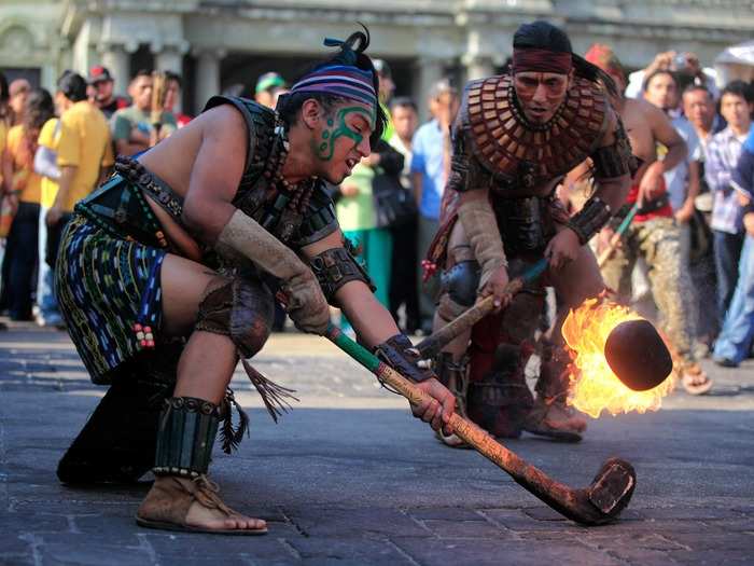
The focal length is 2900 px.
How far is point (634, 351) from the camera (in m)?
9.08
